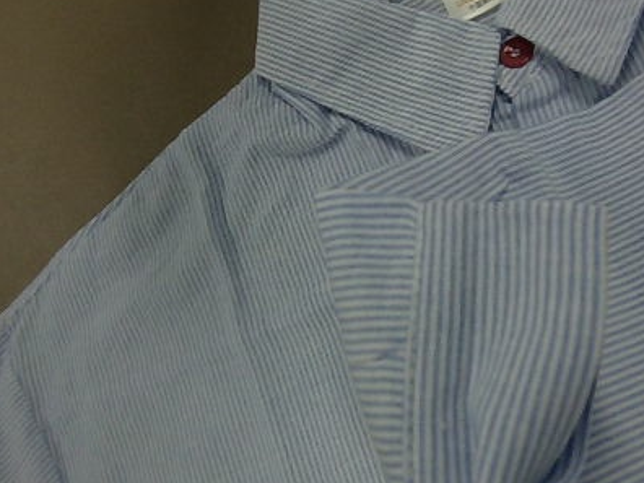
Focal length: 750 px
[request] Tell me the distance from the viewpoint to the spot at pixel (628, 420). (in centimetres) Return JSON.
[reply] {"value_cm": 24.3}
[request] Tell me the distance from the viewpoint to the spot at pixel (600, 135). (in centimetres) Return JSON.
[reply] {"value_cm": 25.5}
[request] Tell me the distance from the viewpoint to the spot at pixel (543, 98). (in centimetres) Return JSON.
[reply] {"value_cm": 26.5}
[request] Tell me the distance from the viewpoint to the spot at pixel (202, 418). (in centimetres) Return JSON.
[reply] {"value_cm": 32.0}
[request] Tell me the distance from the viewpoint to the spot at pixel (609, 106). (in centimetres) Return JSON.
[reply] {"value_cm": 25.5}
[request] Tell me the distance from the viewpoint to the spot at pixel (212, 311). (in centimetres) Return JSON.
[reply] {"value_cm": 32.3}
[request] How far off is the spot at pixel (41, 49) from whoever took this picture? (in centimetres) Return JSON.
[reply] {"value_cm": 38.3}
